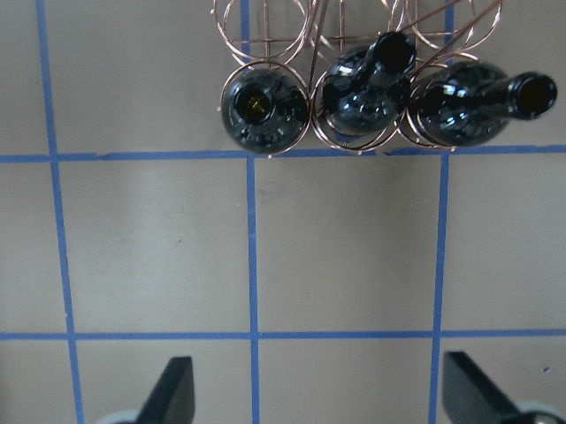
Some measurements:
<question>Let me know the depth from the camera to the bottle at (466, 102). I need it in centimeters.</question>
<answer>31.4</answer>
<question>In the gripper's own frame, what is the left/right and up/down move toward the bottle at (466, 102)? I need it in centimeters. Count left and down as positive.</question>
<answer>-12.7, -12.9</answer>
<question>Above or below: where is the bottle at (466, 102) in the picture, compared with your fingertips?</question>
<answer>above</answer>
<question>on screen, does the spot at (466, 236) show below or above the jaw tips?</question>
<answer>above</answer>
